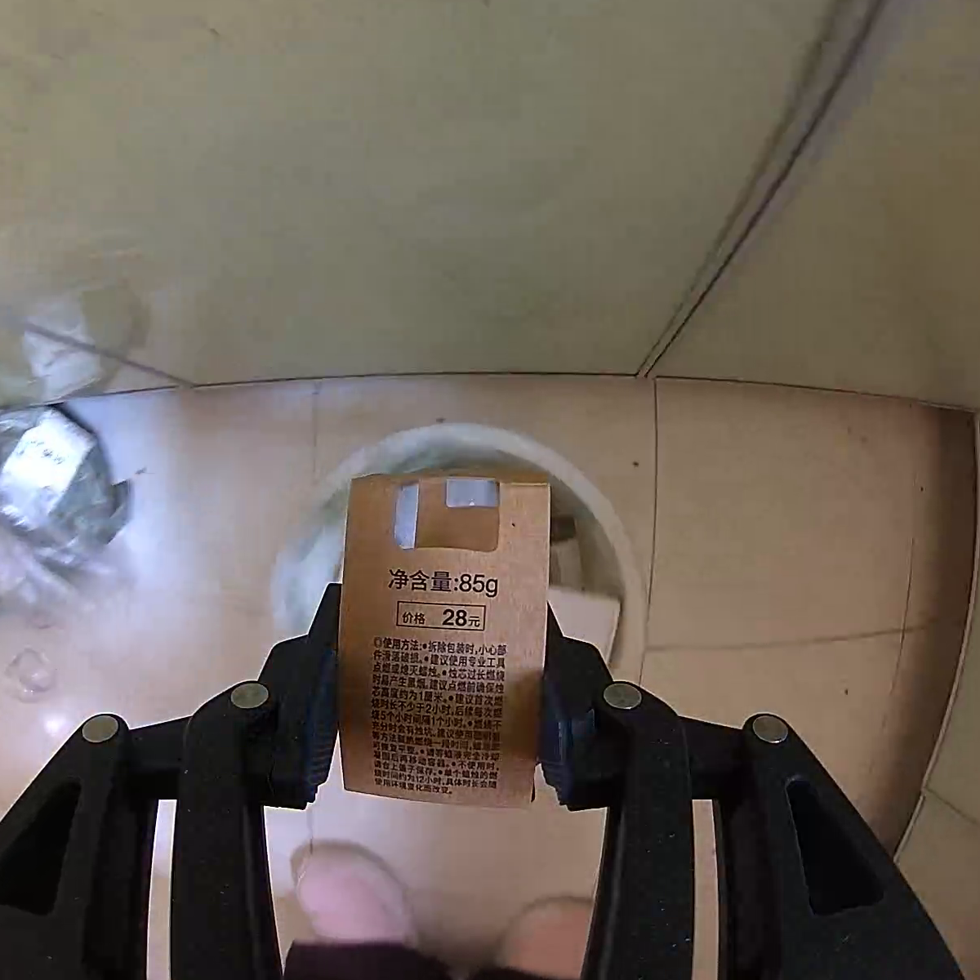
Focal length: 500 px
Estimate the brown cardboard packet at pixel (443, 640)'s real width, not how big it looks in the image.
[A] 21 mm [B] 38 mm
[B]
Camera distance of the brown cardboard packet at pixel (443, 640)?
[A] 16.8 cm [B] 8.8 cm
[B]
